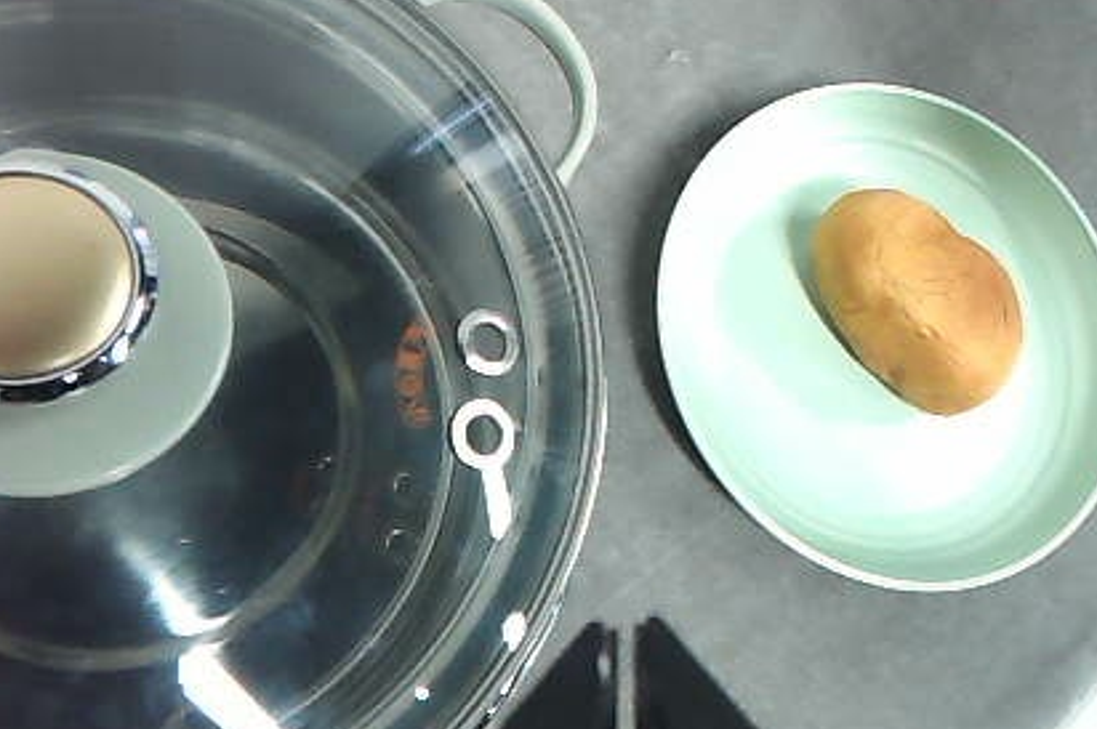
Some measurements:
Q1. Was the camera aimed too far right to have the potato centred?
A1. No.

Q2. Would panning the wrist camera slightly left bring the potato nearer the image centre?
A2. No.

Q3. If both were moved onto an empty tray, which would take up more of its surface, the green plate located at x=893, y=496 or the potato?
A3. The green plate.

